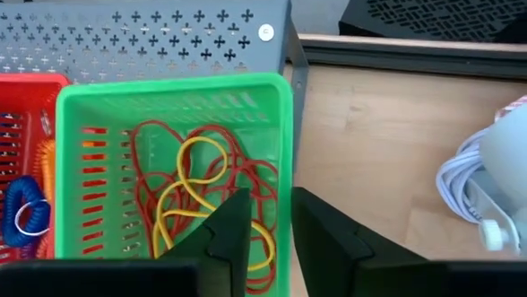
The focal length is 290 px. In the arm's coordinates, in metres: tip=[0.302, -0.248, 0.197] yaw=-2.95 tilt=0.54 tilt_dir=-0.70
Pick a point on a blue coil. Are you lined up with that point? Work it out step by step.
Blue coil: pixel (23, 188)
Going straight down, the gripper lands at: (324, 178)
Error right in the picture ≈ -0.204 m
Error up in the picture ≈ -0.005 m
Picture right, in the arm's axes = (cos(yaw), sin(yaw)) = (cos(-2.95), sin(-2.95)) = (-0.982, -0.190)
Picture up, in the arm's axes = (-sin(yaw), cos(yaw)) = (0.190, -0.982)
Move = error right × picture right + error up × picture up = -0.204 × (-0.982, -0.190) + (-0.005) × (0.190, -0.982) = (0.199, 0.044) m
Goal = tip + move = (0.302, -0.248) + (0.199, 0.044) = (0.501, -0.204) m
Distance to move = √(0.199² + 0.044²) = 0.204 m
Lined up (within 0.02 m)? 0.204 ≥ 0.02, so no
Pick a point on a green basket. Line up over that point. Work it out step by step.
Green basket: pixel (243, 101)
Going straight down, the gripper lands at: (324, 178)
Error right in the picture ≈ -0.015 m
Error up in the picture ≈ 0.039 m
Picture right, in the arm's axes = (cos(yaw), sin(yaw)) = (cos(-2.95), sin(-2.95)) = (-0.982, -0.190)
Picture up, in the arm's axes = (-sin(yaw), cos(yaw)) = (0.190, -0.982)
Move = error right × picture right + error up × picture up = -0.015 × (-0.982, -0.190) + 0.039 × (0.190, -0.982) = (0.022, -0.035) m
Goal = tip + move = (0.302, -0.248) + (0.022, -0.035) = (0.324, -0.283) m
Distance to move = √(0.022² + (-0.035)²) = 0.041 m
Already lined up (within 0.02 m)? 0.041 ≥ 0.02, so no
